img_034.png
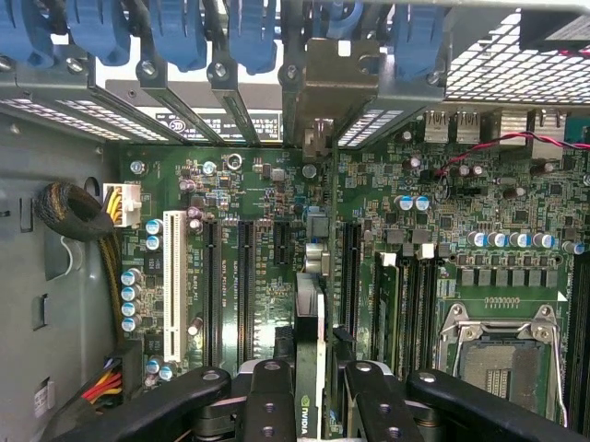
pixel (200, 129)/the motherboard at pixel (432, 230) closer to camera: pixel (200, 129)
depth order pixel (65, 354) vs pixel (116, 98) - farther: pixel (65, 354)
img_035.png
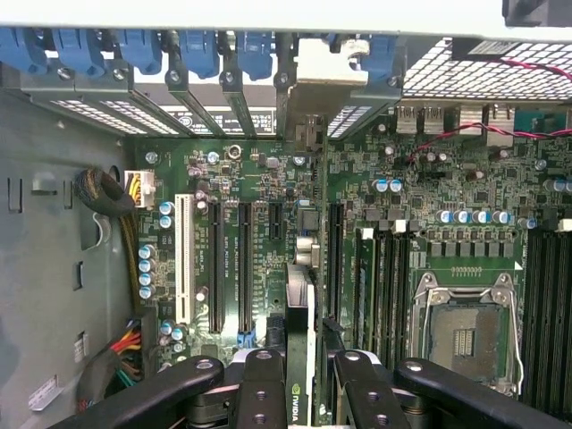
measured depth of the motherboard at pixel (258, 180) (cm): 24
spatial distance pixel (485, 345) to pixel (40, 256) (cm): 28
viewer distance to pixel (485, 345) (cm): 25
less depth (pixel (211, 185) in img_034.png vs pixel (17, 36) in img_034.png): pixel (17, 36) in img_034.png
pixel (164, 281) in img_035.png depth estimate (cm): 24
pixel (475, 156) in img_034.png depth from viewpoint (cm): 21
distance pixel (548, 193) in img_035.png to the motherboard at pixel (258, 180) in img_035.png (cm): 21
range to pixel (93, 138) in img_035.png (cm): 20
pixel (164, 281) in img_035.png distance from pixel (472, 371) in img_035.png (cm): 23
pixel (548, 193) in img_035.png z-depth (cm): 25
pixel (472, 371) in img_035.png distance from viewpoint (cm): 25
